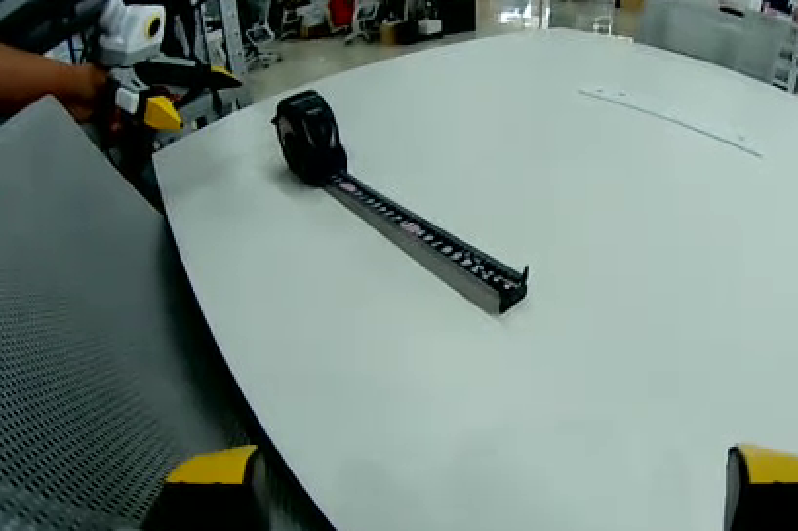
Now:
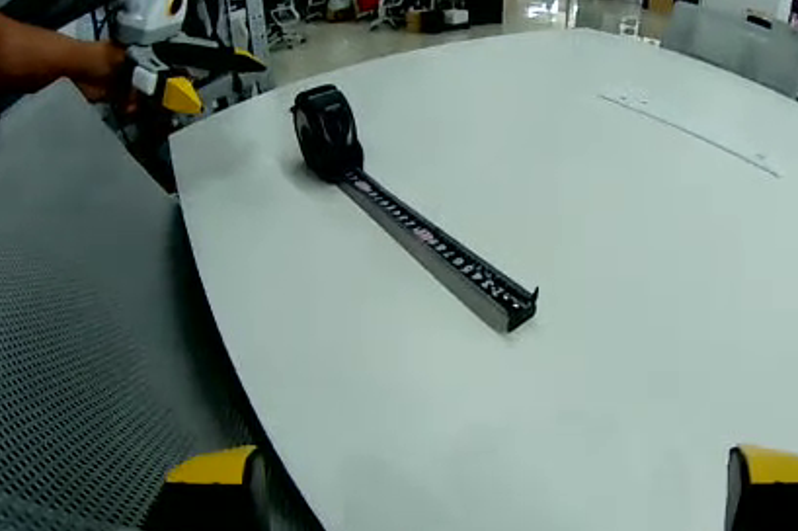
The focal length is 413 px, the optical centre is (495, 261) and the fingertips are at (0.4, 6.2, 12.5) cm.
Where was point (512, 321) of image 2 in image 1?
[504, 302]
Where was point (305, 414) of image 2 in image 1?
[304, 410]
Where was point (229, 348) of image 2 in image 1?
[225, 355]
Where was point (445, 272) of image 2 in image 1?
[435, 261]
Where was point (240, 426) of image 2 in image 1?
[240, 428]
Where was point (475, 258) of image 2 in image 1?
[463, 245]
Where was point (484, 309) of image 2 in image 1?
[476, 293]
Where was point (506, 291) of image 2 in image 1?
[496, 274]
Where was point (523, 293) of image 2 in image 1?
[513, 274]
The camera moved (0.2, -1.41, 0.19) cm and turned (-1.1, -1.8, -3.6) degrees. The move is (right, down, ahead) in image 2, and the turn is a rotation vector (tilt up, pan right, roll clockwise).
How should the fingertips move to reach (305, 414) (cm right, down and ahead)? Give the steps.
In image 1: (304, 410)
Lens distortion: too large to triangulate
Estimated depth ≈ 19.9 cm
Right of the camera ≈ -10.5 cm
Down from the camera ≈ 8.4 cm
Offset = (right, down, depth) - fingertips = (-10.5, 8.4, 19.9) - (0.4, 6.2, 12.5) = (-10.9, 2.2, 7.4) cm
If I closed now, would that point be between the fingertips? no
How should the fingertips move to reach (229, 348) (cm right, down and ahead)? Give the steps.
In image 1: (225, 355)
Lens distortion: too large to triangulate
Estimated depth ≈ 22.6 cm
Right of the camera ≈ -17.5 cm
Down from the camera ≈ 5.7 cm
Offset = (right, down, depth) - fingertips = (-17.5, 5.7, 22.6) - (0.4, 6.2, 12.5) = (-17.9, -0.5, 10.1) cm
If I closed now, would that point be between the fingertips? no
